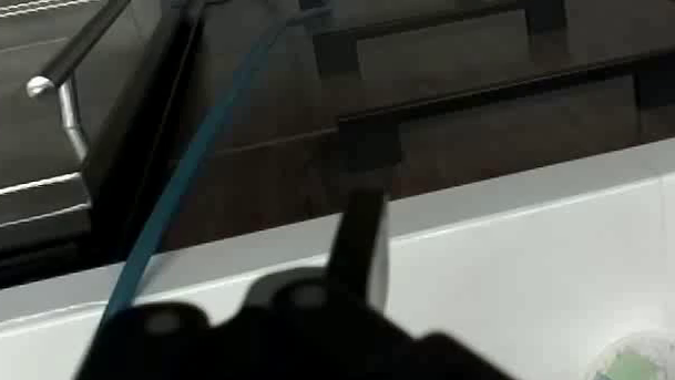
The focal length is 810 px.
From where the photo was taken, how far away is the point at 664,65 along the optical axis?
47.7cm

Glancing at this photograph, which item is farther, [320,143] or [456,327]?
[320,143]

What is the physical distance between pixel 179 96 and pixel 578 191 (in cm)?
42.5

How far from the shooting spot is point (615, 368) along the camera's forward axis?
0.39 meters

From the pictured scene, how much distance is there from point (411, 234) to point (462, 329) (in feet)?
0.19

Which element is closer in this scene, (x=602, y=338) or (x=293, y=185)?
(x=602, y=338)

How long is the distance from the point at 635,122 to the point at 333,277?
385mm

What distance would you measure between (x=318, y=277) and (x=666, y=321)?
1.088 feet

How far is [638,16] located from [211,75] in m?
0.39

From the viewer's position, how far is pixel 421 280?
37.7cm

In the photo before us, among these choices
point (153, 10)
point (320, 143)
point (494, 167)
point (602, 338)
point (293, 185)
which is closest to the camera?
point (602, 338)

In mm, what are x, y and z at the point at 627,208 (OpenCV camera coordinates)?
(138, 9, 374)

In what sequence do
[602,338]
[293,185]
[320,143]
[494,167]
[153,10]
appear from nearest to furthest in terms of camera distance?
1. [602,338]
2. [494,167]
3. [293,185]
4. [320,143]
5. [153,10]

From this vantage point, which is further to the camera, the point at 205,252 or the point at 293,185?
the point at 293,185

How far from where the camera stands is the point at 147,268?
38.8 centimetres

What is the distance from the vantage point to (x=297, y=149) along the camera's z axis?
1.733 feet

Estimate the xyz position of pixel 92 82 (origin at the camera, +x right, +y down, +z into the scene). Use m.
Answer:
(-0.155, -0.070, 0.544)

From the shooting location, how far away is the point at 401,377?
92mm

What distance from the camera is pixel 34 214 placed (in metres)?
0.41

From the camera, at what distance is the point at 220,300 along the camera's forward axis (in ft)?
1.22

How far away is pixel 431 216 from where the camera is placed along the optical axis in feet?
1.24

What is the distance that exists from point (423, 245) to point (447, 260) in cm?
1.4

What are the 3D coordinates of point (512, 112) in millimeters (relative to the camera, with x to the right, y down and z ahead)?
(108, -47, 488)
